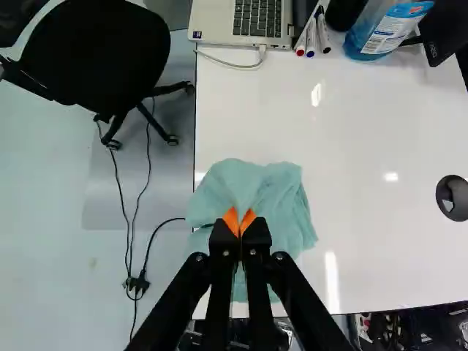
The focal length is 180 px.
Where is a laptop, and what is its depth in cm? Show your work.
Position in the image: (221, 22)
Endpoints: (189, 22), (292, 24)
Apparent size = √((292 − 189)² + (24 − 22)²) = 103 px
Actual size ≈ 22.2 cm
Distance from the camera = focal length × actual size ÷ apparent size = 180 × 22.2 ÷ 103 = 38.8 cm
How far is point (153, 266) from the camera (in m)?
1.031
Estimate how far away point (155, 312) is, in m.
0.090
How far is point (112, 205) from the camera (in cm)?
109.7
